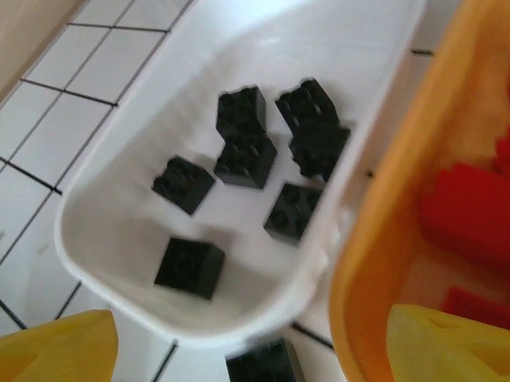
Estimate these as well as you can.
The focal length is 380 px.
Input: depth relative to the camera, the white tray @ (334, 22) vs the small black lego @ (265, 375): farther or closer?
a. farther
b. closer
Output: a
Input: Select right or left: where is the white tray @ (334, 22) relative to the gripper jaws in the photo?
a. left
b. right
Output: b
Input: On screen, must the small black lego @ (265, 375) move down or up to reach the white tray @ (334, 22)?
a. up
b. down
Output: a
